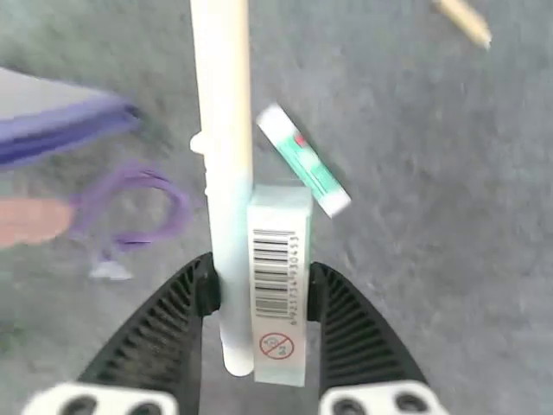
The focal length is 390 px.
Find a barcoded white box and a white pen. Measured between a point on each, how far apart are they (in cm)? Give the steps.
Barcoded white box: pixel (280, 277), depth ≈ 11.7 cm
White pen: pixel (222, 174), depth ≈ 10.9 cm
Difference across the image ≈ 3.4 cm
Depth difference = 11.7 − 10.9 = 0.8 cm
Total distance = √(difference across the image² + depth difference²) = √(3.4² + 0.8²) = 3.5 cm
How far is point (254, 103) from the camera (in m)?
0.282
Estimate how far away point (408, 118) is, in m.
0.288
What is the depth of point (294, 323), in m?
0.124
